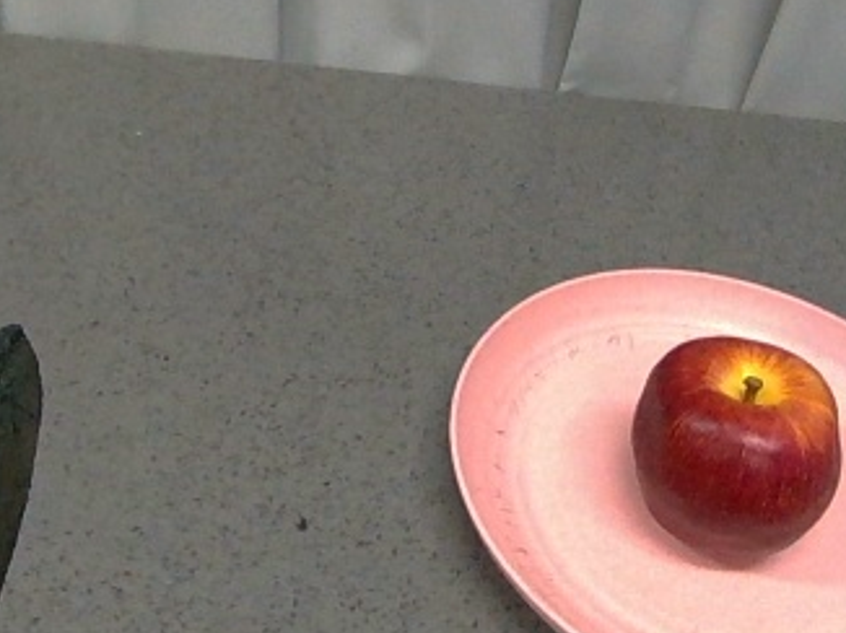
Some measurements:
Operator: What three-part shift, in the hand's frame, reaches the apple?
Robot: 12 centimeters right, 20 centimeters down, 19 centimeters forward
